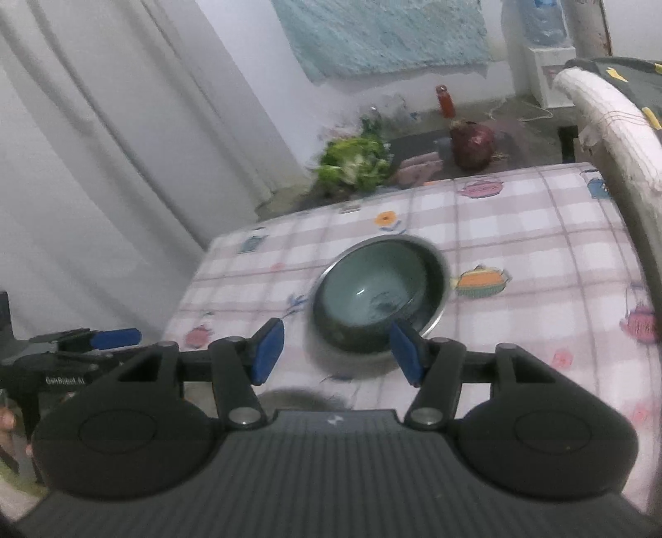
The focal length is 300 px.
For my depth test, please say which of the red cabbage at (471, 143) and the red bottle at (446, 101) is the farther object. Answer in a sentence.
Of the red cabbage at (471, 143) and the red bottle at (446, 101), the one with the larger depth is the red bottle.
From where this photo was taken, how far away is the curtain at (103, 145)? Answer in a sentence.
The camera sees the curtain at (103, 145) at a depth of 101 centimeters.
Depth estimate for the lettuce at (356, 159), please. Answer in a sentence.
The camera sees the lettuce at (356, 159) at a depth of 66 centimeters.
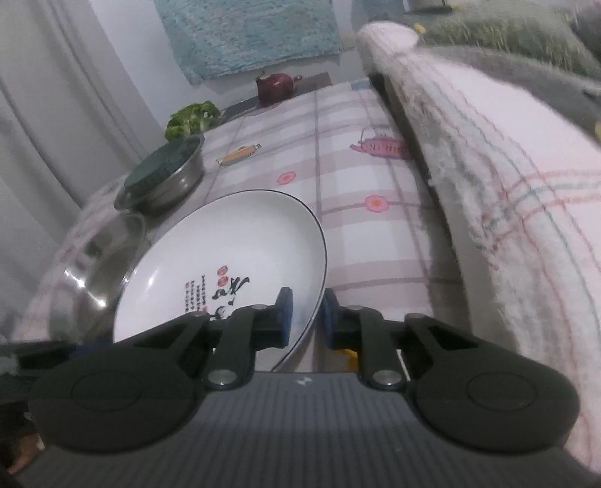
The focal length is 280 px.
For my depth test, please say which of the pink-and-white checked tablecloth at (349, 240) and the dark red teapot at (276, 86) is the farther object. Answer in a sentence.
Of the pink-and-white checked tablecloth at (349, 240) and the dark red teapot at (276, 86), the one with the larger depth is the dark red teapot.
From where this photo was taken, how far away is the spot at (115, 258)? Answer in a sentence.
The camera sees the spot at (115, 258) at a depth of 31 centimeters.
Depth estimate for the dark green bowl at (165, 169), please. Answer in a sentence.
The camera sees the dark green bowl at (165, 169) at a depth of 33 centimeters.
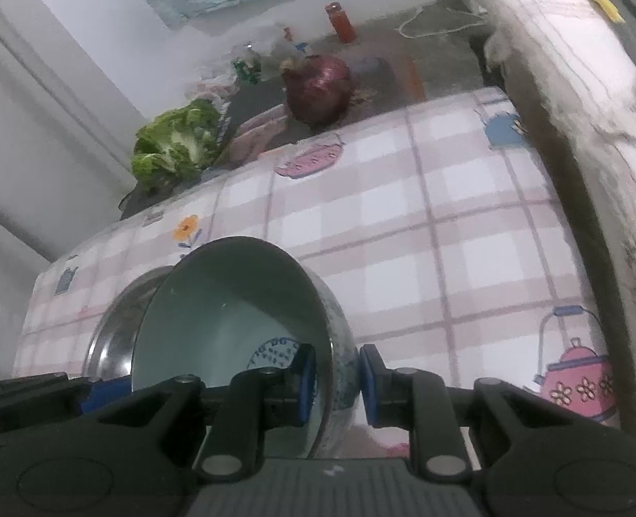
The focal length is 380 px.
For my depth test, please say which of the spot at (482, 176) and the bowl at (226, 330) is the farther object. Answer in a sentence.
Of the spot at (482, 176) and the bowl at (226, 330), the one with the larger depth is the spot at (482, 176).
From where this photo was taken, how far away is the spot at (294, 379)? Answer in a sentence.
The camera sees the spot at (294, 379) at a depth of 10 centimeters.
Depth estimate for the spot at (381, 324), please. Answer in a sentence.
The camera sees the spot at (381, 324) at a depth of 25 centimeters.
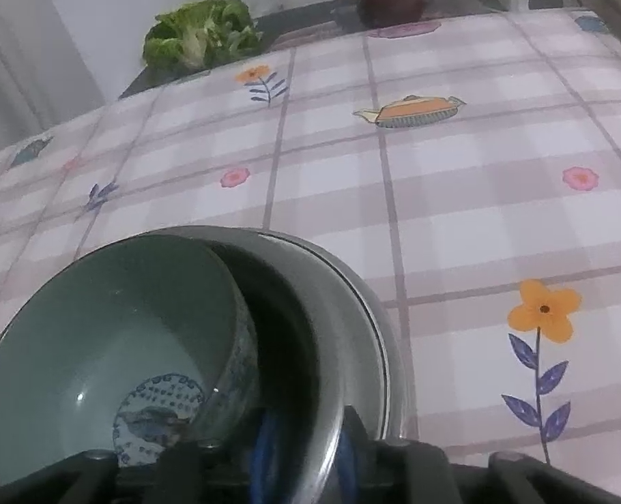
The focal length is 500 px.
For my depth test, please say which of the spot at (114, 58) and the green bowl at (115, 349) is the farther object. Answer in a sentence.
Of the spot at (114, 58) and the green bowl at (115, 349), the one with the larger depth is the spot at (114, 58).
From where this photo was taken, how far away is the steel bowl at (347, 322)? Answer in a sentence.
The camera sees the steel bowl at (347, 322) at a depth of 15 centimeters.
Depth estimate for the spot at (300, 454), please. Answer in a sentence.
The camera sees the spot at (300, 454) at a depth of 12 centimeters.
